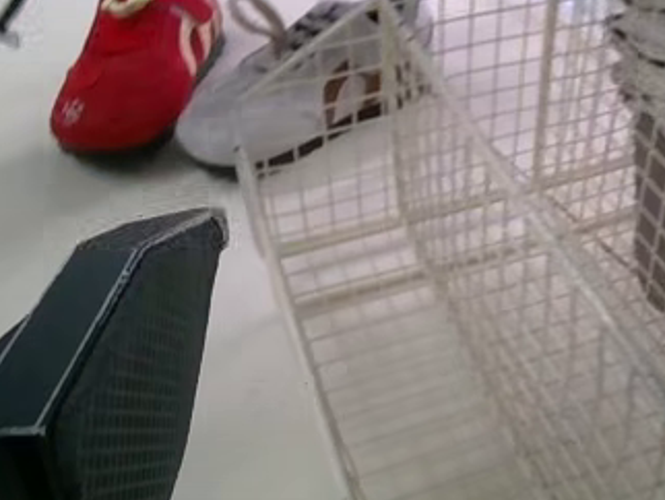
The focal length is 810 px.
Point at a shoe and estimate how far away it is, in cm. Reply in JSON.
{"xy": [153, 42], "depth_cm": 46.1}
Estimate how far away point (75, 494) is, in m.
0.061
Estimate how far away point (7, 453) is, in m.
0.058
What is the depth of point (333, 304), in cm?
36.4
